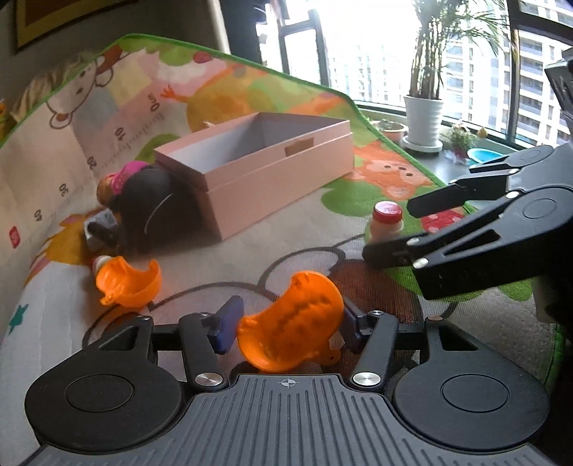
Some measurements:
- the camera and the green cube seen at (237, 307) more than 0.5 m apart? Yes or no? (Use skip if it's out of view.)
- skip
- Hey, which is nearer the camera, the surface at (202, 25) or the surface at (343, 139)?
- the surface at (343, 139)
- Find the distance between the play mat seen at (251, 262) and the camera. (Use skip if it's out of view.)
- 0.218 m
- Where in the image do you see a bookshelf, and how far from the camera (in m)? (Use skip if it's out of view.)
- skip
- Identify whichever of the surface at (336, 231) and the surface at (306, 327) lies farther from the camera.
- the surface at (336, 231)
